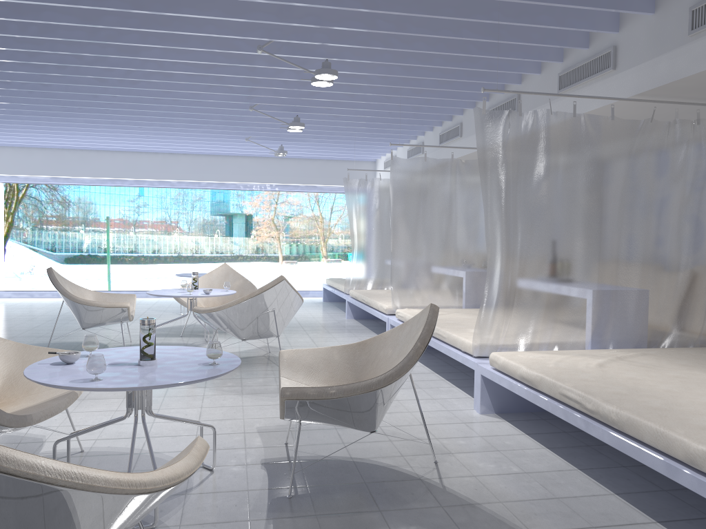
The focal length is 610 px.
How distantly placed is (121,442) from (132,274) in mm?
9380

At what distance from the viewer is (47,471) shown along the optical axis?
122cm

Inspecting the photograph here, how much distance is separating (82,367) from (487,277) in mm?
2409

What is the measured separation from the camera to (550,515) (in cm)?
236

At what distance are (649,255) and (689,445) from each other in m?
2.17

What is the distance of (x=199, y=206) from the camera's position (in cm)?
1212

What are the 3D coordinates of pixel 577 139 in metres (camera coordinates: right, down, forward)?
(1.41, -0.79, 3.84)

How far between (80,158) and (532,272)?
852 centimetres

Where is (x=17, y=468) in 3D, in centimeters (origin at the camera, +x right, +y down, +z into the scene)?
(-65, 40, 119)

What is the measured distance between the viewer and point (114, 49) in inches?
188

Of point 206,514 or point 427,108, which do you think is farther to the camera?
point 427,108

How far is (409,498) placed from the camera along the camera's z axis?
249 cm

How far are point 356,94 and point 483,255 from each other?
2.08 m

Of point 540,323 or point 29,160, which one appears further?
point 29,160

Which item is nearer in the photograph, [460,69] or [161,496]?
[161,496]

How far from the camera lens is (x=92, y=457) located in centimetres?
290

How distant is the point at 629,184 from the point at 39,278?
35.8ft

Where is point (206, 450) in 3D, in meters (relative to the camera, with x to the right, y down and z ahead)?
(-0.42, 0.53, 1.74)

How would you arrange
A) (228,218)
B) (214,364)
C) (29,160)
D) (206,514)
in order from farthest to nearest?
(228,218)
(29,160)
(214,364)
(206,514)

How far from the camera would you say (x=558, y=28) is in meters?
4.01

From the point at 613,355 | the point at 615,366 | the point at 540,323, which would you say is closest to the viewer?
the point at 615,366

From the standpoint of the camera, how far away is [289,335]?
21.8 feet

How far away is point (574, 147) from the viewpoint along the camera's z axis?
12.6 ft
